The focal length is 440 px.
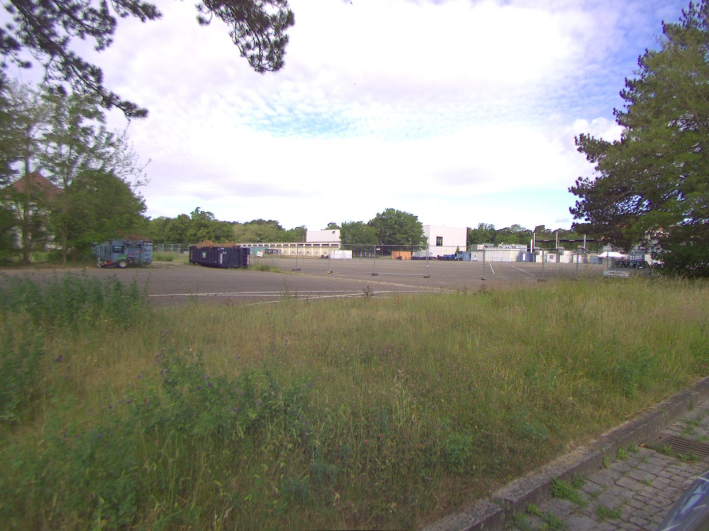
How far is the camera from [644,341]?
6.39 m

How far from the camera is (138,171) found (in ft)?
87.8

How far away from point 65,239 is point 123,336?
24.3 meters

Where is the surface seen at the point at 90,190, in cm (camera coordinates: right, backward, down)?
(-1437, -2403, -390)

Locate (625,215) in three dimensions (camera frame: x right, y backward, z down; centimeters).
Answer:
(1889, -3051, -335)

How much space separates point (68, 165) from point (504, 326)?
2988 cm

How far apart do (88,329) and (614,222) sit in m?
33.6

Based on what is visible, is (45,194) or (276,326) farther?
(45,194)

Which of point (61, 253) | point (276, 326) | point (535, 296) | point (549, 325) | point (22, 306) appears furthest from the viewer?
point (61, 253)

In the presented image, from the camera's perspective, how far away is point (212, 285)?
1498cm

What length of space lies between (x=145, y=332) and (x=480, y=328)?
16.4 ft

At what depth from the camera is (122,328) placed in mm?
5622

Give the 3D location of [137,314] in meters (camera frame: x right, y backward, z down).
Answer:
(-3.14, -6.42, 0.68)

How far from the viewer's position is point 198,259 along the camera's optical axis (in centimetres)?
3581

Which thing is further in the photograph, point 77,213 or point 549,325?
point 77,213

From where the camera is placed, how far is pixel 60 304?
16.8 ft

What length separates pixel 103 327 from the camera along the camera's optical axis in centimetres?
515

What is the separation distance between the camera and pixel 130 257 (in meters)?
27.2

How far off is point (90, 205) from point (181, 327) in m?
21.4

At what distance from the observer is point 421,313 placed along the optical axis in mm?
8230

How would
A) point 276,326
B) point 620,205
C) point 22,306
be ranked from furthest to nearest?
point 620,205, point 276,326, point 22,306

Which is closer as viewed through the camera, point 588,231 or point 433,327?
point 433,327

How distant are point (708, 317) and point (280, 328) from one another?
7.30 m
